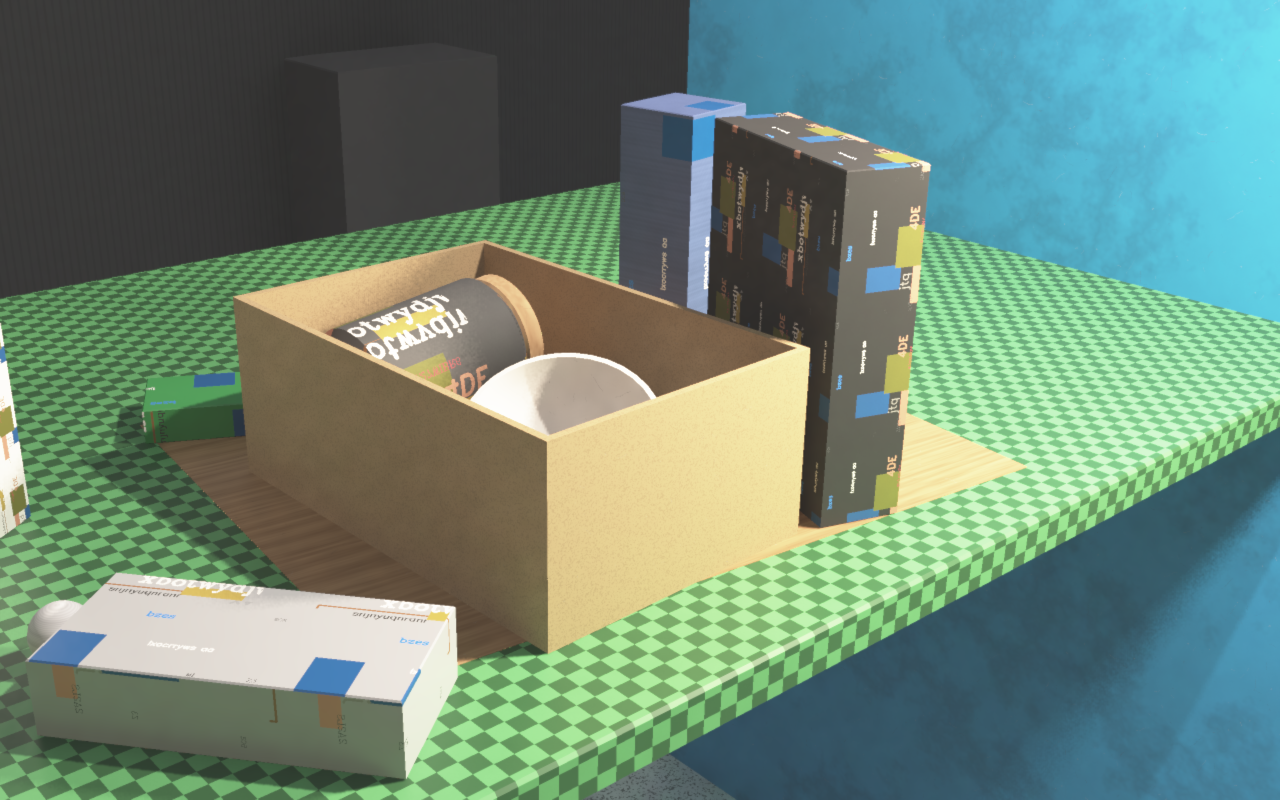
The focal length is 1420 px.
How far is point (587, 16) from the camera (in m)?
4.677
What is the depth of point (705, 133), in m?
1.088
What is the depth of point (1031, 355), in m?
1.168
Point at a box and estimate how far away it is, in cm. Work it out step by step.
Position in the image: (248, 674)
Opposite edges: (34, 652), (448, 694)
Size in the image = √((448 - 34)² + (694 - 652)²) = 416 px
True size ≈ 19.0 cm
Depth = focal length × true size / size in the image = 1420 × 19.0 / 416 = 64.9 cm
